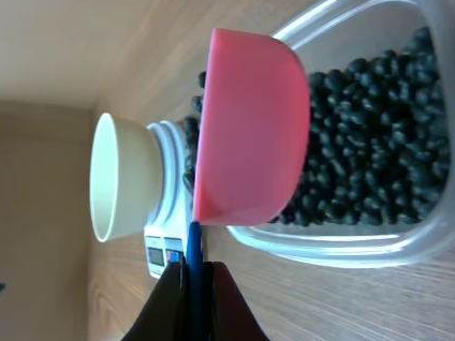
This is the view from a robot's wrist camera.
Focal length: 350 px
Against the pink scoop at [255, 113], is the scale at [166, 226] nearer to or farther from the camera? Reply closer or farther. farther
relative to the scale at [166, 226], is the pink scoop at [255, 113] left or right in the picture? right
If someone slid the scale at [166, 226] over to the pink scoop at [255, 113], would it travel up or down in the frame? up
